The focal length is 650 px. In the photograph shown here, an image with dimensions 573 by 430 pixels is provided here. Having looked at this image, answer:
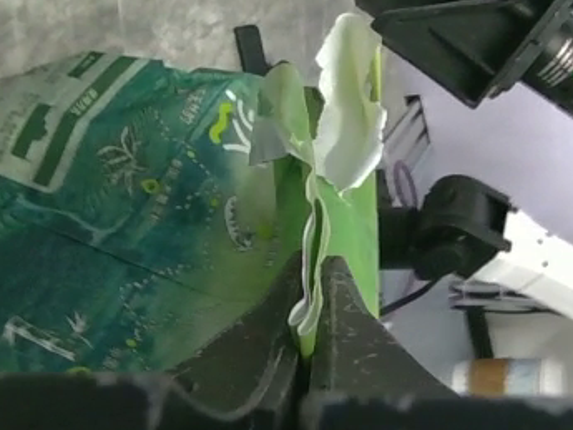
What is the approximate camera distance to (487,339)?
3.435 feet

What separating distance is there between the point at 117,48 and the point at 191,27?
0.253ft

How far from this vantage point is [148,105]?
0.848 ft

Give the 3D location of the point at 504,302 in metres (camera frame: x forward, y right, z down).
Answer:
(0.918, 0.314, 0.127)

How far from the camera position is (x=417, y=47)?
1.243 feet

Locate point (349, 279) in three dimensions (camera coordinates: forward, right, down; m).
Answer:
(0.125, 0.012, 0.012)

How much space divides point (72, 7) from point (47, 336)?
0.229 m

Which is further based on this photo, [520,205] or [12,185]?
[520,205]

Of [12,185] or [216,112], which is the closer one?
[12,185]

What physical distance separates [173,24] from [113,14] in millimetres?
55

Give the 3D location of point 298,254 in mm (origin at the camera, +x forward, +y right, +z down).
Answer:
(139, 3, 8)

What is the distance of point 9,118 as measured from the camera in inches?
9.58

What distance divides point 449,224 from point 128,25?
1.007ft

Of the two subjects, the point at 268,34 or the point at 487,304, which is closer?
the point at 268,34

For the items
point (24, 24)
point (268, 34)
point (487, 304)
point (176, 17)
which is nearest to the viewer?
point (24, 24)

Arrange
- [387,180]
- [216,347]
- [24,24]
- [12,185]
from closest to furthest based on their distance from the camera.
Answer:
[216,347]
[12,185]
[24,24]
[387,180]

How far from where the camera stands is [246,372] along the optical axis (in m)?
0.083

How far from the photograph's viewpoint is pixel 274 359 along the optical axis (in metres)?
0.088

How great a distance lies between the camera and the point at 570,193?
32.96 inches

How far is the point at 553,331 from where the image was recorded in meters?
1.023

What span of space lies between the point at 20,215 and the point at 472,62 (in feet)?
0.881

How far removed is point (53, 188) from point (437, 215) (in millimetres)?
398

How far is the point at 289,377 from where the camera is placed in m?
0.082
